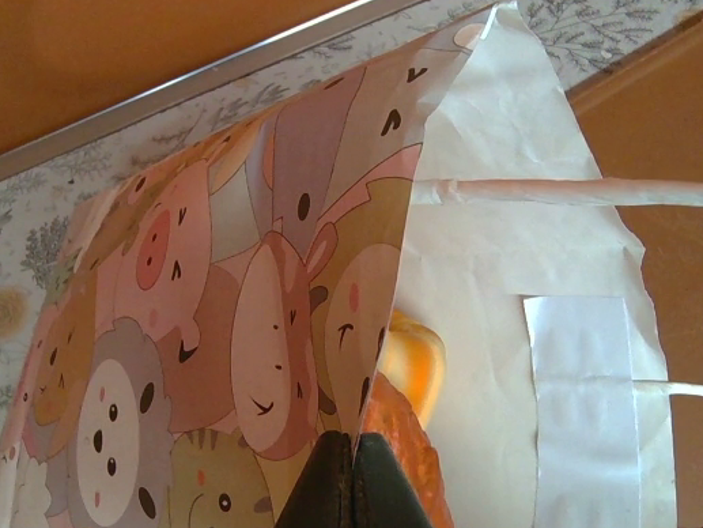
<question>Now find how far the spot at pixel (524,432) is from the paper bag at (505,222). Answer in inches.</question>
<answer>3.4 inches</answer>
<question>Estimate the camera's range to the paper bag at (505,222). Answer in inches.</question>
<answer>7.8 inches</answer>
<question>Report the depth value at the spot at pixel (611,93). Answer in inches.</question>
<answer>15.5 inches</answer>
